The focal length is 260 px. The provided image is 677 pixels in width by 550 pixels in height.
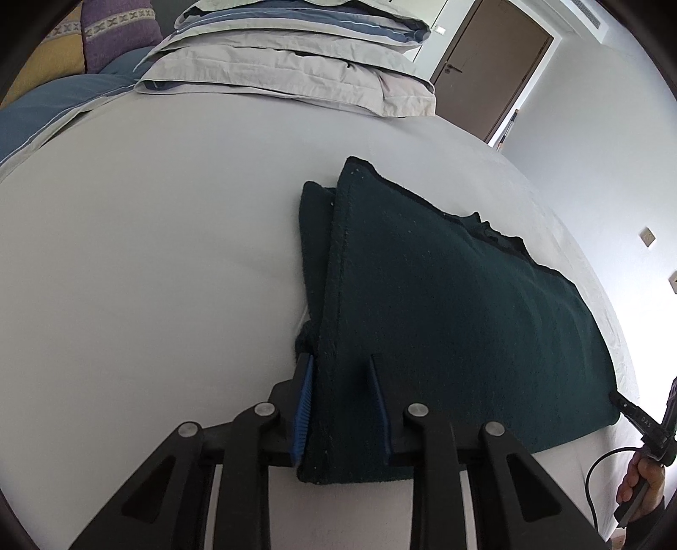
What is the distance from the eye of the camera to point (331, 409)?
0.11 meters

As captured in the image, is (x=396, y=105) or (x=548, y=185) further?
(x=548, y=185)

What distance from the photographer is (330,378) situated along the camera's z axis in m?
0.12

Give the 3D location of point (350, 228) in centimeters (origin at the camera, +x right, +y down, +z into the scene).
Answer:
(0.8, -4.5, 18.4)

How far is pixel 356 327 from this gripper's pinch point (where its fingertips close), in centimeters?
2.1

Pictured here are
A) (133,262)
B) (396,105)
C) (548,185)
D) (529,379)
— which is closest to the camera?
(133,262)

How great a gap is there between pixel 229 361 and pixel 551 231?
837mm

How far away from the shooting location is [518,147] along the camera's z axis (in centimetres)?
189.9

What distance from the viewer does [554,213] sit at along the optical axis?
0.76 meters

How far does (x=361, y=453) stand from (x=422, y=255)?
147 millimetres

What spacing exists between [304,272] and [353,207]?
0.218 feet

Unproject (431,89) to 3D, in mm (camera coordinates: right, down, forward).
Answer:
(223, -488, 458)

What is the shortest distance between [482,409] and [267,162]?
30.3 cm

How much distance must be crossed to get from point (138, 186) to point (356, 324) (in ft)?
0.76

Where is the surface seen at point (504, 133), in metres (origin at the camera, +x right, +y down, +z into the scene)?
(1.857, -1.778, 2.080)

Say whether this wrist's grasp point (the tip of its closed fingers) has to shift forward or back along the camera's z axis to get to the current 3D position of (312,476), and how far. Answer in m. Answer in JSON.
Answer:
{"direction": "back", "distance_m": 0.037}

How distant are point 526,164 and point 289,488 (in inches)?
111.72

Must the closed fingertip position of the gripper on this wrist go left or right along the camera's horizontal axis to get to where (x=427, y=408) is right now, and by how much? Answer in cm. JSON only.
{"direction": "right", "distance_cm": 2.9}

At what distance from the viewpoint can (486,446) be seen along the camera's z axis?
0.06 metres

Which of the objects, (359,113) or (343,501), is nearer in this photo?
(343,501)

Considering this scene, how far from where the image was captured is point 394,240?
192mm

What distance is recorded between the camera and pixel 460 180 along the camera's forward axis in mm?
451

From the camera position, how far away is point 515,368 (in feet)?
0.55

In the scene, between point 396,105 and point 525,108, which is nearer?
point 396,105

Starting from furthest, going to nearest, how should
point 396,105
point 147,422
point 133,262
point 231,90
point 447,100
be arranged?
1. point 447,100
2. point 396,105
3. point 231,90
4. point 133,262
5. point 147,422

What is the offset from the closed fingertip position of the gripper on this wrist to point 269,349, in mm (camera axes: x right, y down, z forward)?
(-40, -1, 11)

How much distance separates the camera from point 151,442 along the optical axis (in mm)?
87
